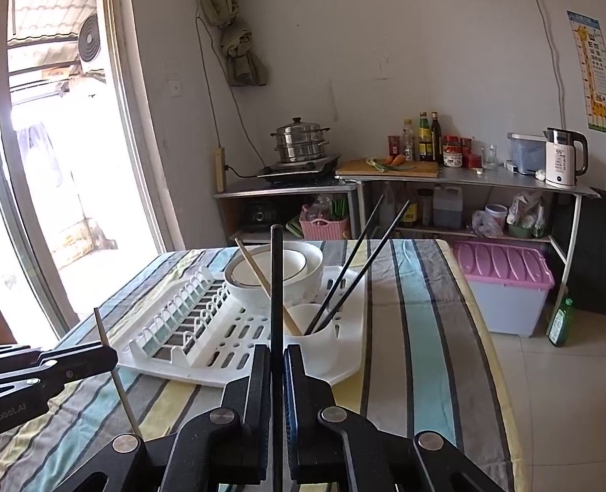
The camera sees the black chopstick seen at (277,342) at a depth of 11.7 cm.
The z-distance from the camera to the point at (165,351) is 41.4 cm.
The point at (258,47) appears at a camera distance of 159.0 cm.
